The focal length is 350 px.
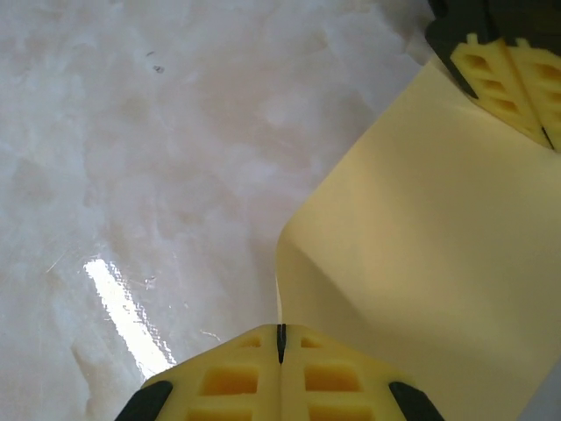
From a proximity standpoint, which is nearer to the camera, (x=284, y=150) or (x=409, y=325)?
(x=409, y=325)

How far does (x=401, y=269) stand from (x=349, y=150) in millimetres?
51

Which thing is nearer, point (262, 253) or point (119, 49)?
point (262, 253)

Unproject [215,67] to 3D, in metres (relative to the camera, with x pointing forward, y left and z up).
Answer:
(0.154, 0.029, 0.066)

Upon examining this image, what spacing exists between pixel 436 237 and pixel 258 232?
0.066 m

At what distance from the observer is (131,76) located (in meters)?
0.157

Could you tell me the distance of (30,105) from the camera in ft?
0.518

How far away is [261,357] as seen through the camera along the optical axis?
7.3 cm

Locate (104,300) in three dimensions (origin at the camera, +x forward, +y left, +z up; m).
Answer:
(0.133, 0.068, -0.033)

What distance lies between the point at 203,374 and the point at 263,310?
6.0 cm

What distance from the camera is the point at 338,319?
0.124 metres

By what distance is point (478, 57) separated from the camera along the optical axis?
111 millimetres

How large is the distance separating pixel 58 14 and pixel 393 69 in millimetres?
165

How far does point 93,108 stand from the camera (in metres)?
0.154

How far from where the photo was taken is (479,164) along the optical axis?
0.431 feet

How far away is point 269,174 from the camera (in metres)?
0.139

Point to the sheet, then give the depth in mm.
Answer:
[421,263], 125 mm
